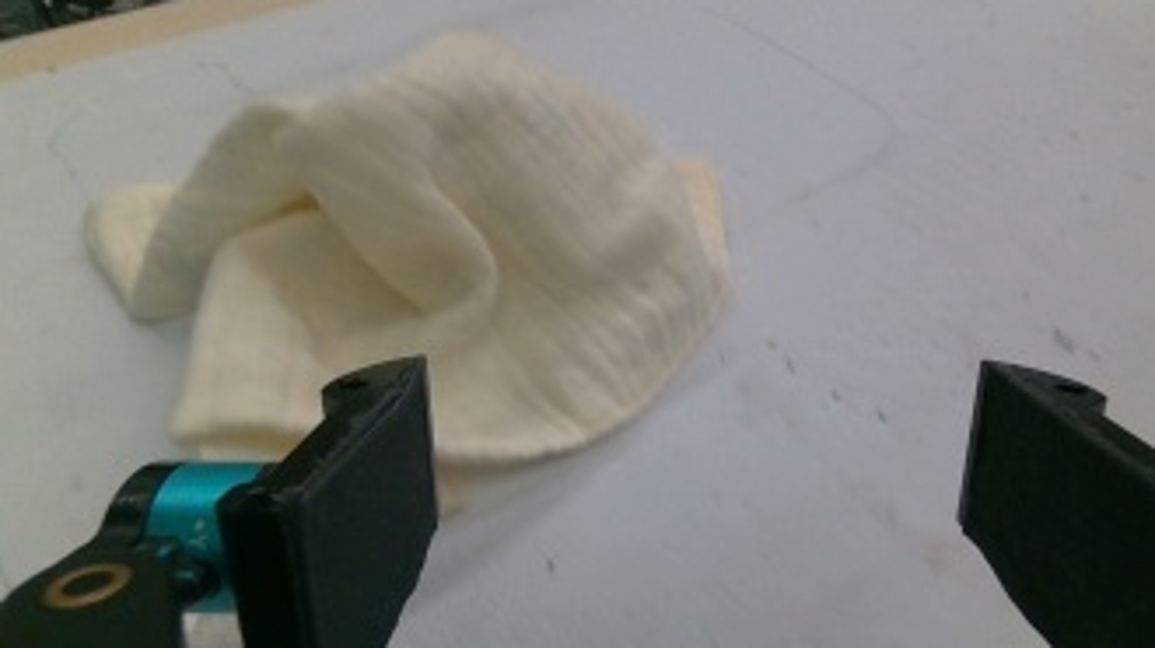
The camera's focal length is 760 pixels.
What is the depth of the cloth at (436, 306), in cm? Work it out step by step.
True size ≈ 9.9 cm
Edge pixels: (357, 86), (492, 462)
Apparent size = √((492 - 357)² + (462 - 86)²) = 400 px
Distance from the camera = focal length · true size / apparent size = 760 · 9.9 / 400 = 18.8 cm
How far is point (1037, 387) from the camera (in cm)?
9.2
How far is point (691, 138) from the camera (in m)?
0.31
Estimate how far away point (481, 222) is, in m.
0.20
